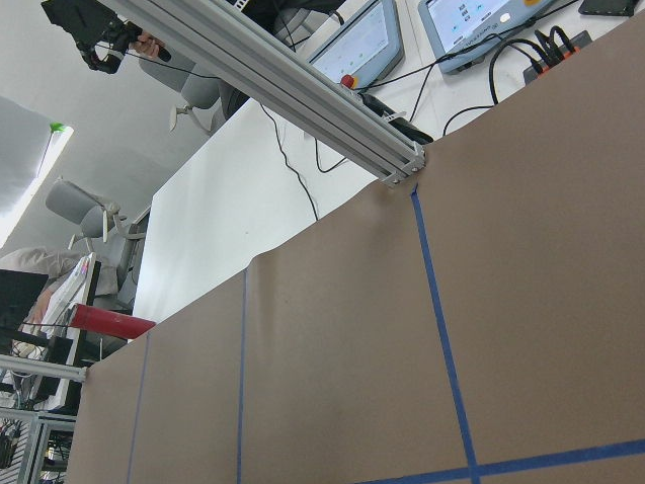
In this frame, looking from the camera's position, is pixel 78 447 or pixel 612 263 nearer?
pixel 612 263

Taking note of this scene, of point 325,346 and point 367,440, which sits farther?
point 325,346

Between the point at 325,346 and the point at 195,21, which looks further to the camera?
the point at 325,346

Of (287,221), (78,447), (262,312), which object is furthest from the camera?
(78,447)

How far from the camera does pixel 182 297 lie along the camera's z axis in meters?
1.304

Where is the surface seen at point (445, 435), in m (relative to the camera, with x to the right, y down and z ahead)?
(0.128, 0.203, 0.491)

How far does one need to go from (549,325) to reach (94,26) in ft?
3.809

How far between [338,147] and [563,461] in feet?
1.334

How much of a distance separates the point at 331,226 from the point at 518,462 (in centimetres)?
42.4

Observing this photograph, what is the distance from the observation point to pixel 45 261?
2514mm

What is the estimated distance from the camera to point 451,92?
2.610 feet

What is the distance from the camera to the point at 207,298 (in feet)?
3.214

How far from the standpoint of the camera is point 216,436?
792 millimetres

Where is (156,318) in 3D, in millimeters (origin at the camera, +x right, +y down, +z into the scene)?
(-489, 225, 1380)

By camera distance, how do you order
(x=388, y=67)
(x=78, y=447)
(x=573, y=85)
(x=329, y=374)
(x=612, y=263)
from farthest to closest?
(x=78, y=447)
(x=388, y=67)
(x=329, y=374)
(x=573, y=85)
(x=612, y=263)

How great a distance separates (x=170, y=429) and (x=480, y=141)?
77.1 centimetres

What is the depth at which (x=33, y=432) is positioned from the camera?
1724 mm

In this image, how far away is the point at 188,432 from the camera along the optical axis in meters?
0.860

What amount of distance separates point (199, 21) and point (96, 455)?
1088mm

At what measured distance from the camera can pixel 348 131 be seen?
56.8 centimetres

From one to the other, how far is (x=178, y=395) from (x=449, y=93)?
763mm

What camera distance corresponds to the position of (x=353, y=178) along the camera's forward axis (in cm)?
91.7

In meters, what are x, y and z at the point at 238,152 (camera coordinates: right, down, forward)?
(-0.243, -0.259, 1.352)
